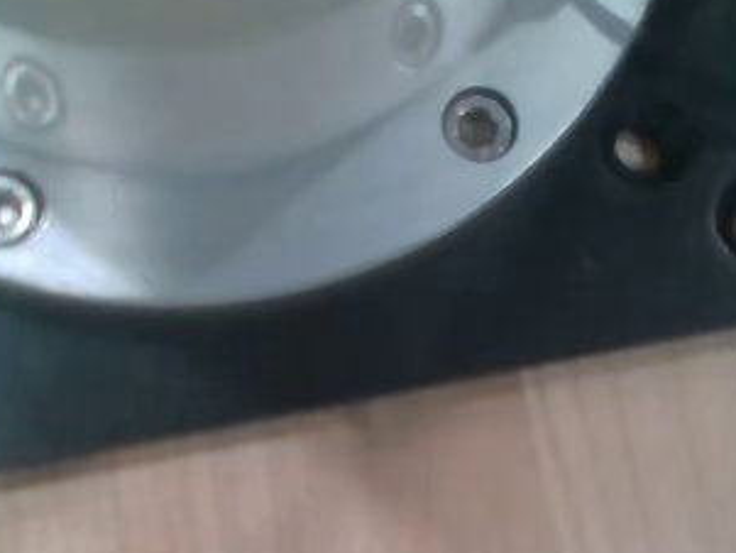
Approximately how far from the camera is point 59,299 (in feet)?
0.557

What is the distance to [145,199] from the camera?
0.556 ft

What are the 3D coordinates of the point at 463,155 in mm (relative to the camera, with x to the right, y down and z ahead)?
(11, -14, 173)

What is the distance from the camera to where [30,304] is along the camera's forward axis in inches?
6.90

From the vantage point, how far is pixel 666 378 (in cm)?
18.4

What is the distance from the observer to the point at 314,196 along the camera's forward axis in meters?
0.171

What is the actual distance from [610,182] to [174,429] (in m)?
0.061

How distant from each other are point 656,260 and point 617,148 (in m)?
0.015

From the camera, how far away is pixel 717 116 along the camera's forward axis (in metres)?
0.187

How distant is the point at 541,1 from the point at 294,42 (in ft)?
0.132

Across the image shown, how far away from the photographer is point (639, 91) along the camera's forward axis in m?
0.187

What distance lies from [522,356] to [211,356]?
3.7cm

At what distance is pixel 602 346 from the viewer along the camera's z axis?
0.592ft

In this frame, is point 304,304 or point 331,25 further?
point 304,304

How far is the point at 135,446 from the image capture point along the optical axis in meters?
0.176

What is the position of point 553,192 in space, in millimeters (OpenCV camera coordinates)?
(23, -10, 183)

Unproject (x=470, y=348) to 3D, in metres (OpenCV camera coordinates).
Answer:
(0.012, 0.009, 0.180)

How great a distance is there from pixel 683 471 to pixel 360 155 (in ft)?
0.183

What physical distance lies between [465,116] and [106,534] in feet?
0.213

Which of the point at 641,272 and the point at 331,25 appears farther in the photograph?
the point at 641,272

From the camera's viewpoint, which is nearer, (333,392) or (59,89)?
(59,89)
